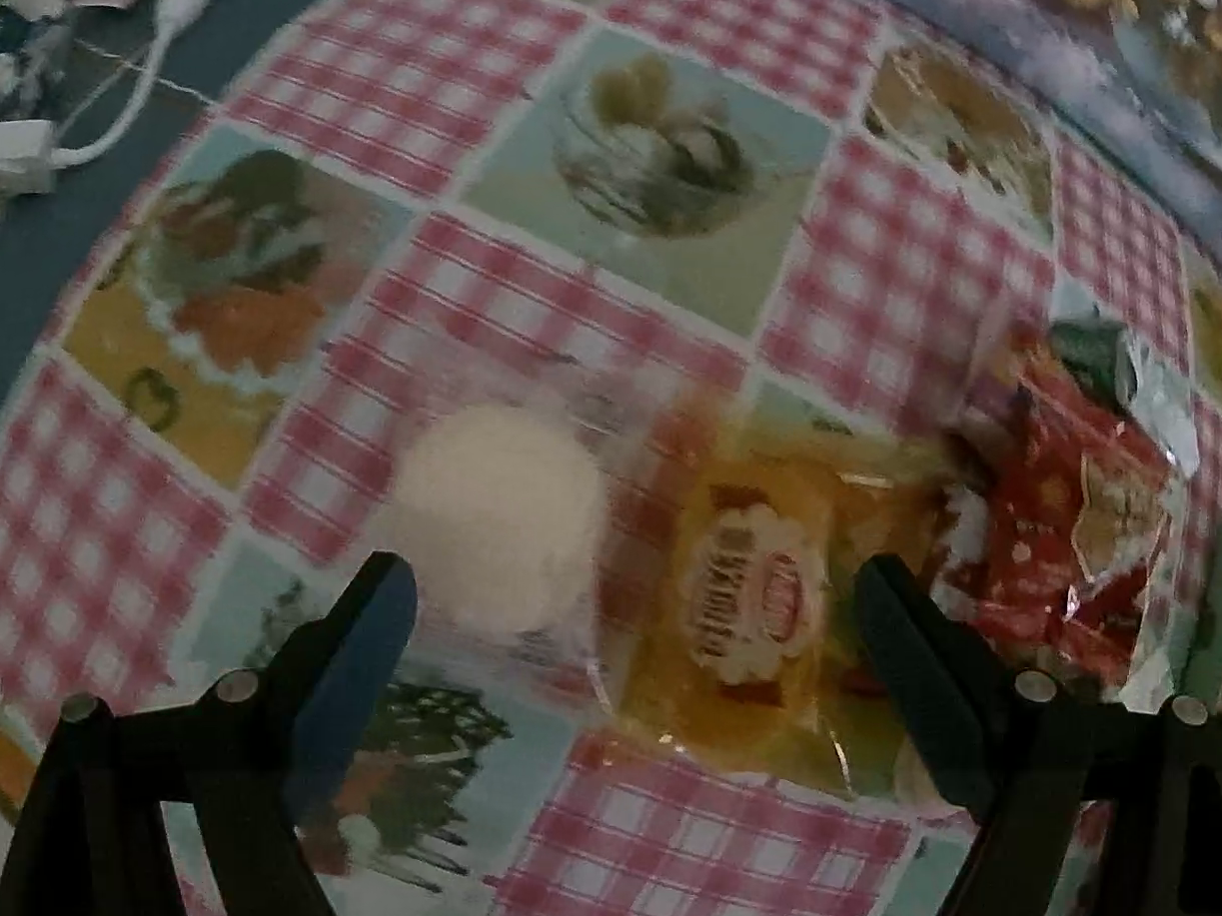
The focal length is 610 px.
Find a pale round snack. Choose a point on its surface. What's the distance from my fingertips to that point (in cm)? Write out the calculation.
Where the fingertips would meet: at (628, 553), depth ~ 13.1 cm
Pale round snack: at (497, 508), depth ~ 13.4 cm
Forward = object depth - fingertip depth = 13.4 - 13.1 = 0.3 cm
Right of the fingertips ~ -3.0 cm
Down from the fingertips ~ -0.9 cm
Distance = sqrt(forward**2 + right**2 + down**2) = sqrt(0.3**2 + (-3.0)**2 + (-0.9)**2) = 3.1 cm
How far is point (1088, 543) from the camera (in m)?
0.13
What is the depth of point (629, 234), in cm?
20.6
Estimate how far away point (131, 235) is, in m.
0.18
